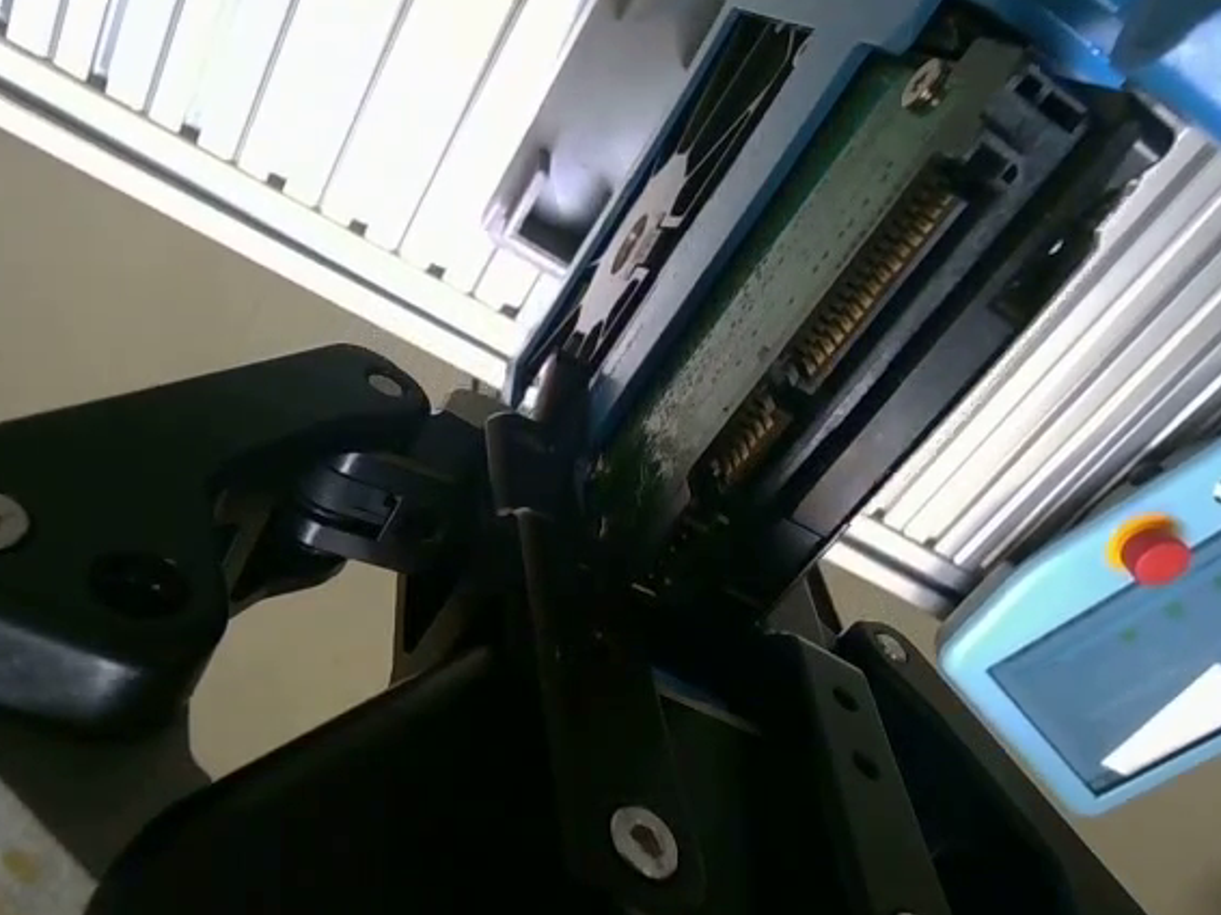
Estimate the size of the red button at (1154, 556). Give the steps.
True size ~ 2.9 cm
Edges: (1129, 569), (1183, 542)
Size in pixels = sqrt((1183 - 1129)**2 + (569 - 542)**2) = 60 px
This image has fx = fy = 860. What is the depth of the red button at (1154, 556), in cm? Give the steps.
Distance = focal length * true size / size in pixels = 860 * 2.9 / 60 = 41.6 cm
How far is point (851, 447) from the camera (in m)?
0.099
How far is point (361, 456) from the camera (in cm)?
10.4
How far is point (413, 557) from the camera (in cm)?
11.1
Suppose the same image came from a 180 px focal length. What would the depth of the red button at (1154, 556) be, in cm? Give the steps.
Distance = focal length * true size / size in pixels = 180 * 2.9 / 60 = 8.7 cm
